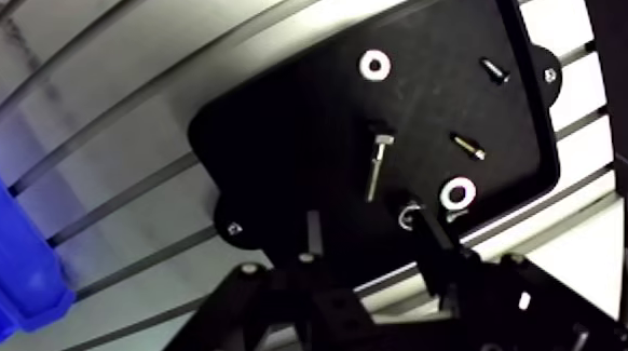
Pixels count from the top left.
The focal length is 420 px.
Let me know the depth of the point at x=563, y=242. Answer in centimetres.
about 28.4 cm
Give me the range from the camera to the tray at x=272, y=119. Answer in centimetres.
about 23.4 cm
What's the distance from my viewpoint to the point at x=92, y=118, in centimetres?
about 22.8 cm
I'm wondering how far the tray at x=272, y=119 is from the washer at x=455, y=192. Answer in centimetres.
about 12.6 cm
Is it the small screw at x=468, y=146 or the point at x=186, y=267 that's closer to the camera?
the small screw at x=468, y=146
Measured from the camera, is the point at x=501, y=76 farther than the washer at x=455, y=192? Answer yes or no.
no
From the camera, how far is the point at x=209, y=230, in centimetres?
about 27.3 cm
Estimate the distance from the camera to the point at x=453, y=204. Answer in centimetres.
about 26.1 cm
